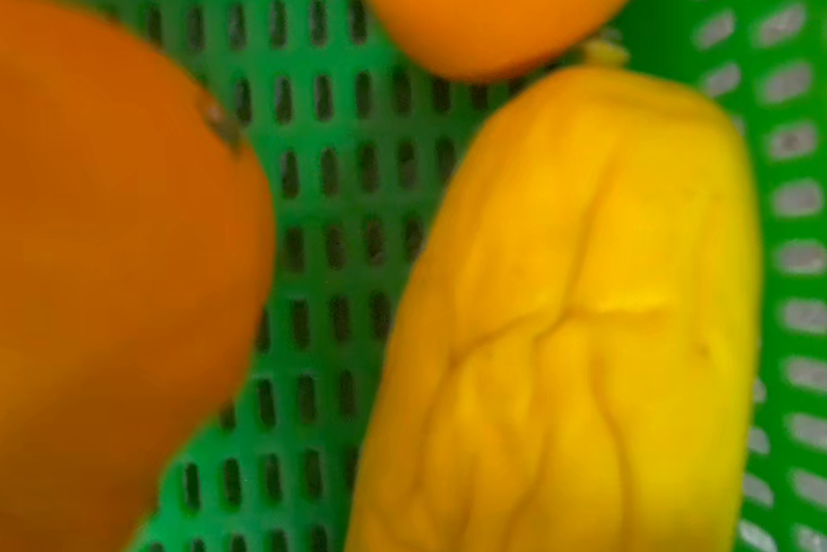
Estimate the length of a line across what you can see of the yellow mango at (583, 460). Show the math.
Real size: about 4.8 cm
Opposite edges: (371, 424), (740, 487)
Apparent size = sqrt((740 - 371)^2 + (487 - 424)^2) = 374 px
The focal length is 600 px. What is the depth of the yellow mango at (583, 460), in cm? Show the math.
Depth = focal length * real size / apparent size = 600 * 4.8 / 374 = 7.7 cm
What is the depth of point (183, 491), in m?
0.13
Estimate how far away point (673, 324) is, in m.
0.07
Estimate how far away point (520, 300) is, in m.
0.07
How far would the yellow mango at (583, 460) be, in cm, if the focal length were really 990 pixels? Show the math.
Depth = focal length * real size / apparent size = 990 * 4.8 / 374 = 12.7 cm
